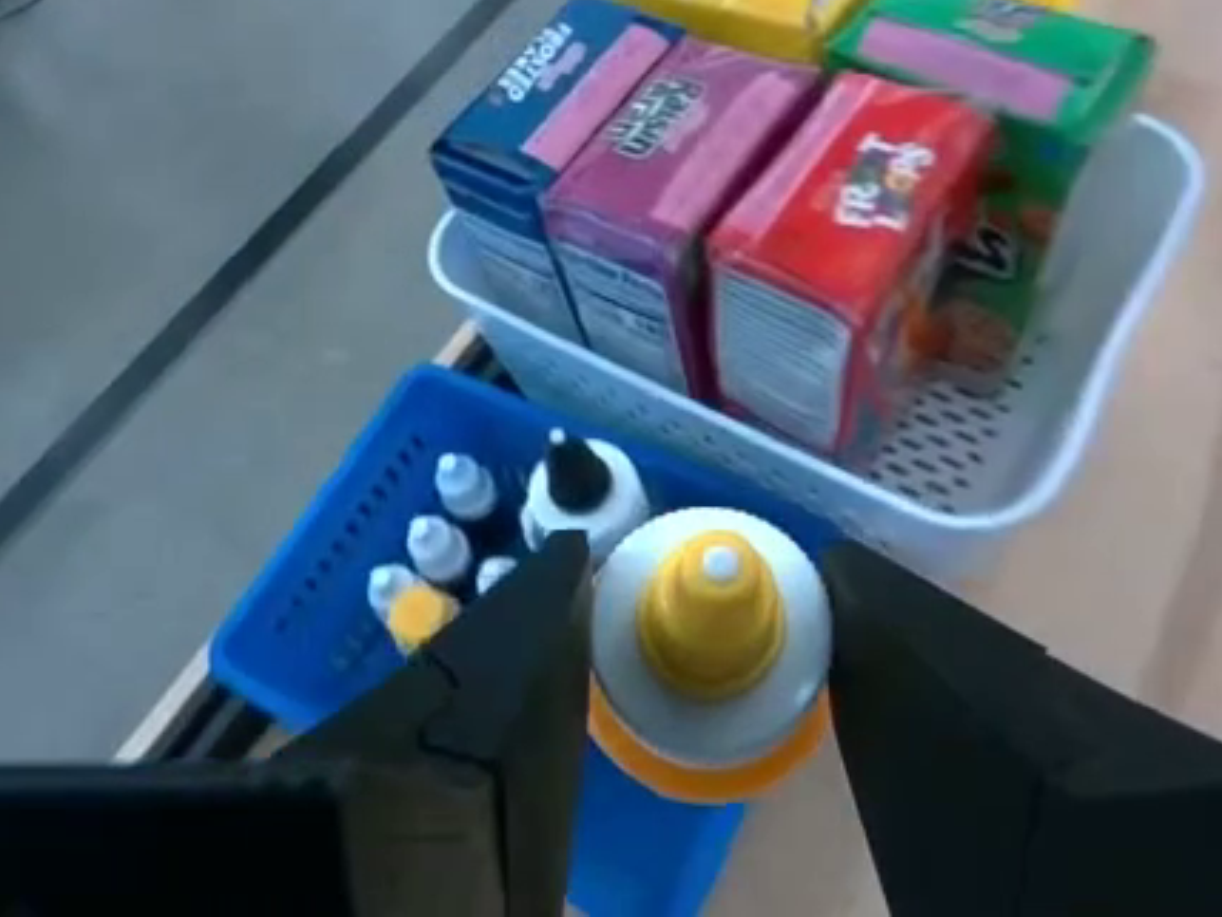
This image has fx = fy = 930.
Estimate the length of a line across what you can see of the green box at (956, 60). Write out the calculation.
Actual size ≈ 7.0 cm
Edge pixels: (866, 4), (1091, 143)
Size in pixels = √((1091 - 866)² + (143 - 4)²) = 264 px
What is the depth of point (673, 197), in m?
0.224
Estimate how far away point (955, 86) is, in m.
0.229
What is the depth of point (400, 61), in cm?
184.3
